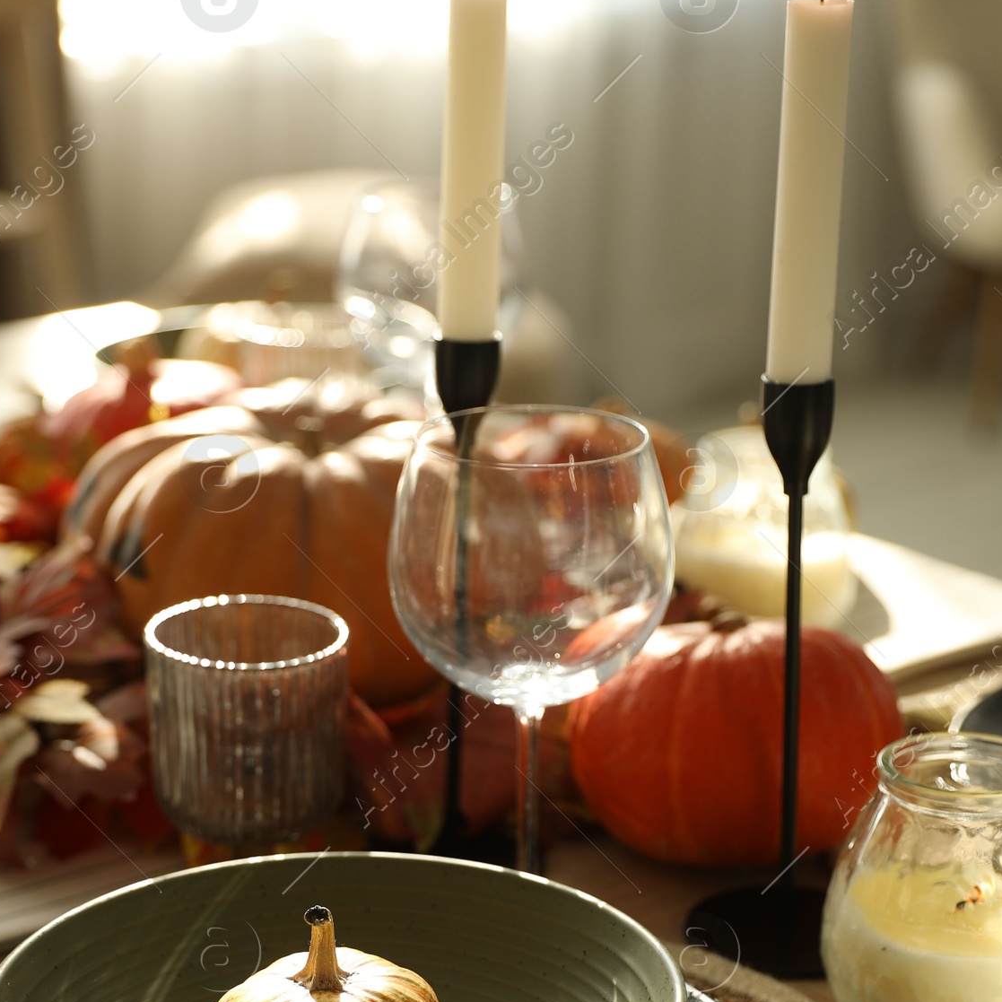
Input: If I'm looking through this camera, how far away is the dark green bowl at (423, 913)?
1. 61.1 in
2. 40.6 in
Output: 2
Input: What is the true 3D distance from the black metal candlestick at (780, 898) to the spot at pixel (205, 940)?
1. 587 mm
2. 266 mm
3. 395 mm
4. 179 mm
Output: 2
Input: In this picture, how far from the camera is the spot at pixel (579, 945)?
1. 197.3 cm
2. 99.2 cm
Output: 2
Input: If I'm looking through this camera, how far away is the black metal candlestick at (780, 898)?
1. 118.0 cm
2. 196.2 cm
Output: 1
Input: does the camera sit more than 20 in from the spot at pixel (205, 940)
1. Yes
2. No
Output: 1
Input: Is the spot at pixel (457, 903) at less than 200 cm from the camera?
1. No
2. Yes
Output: 2
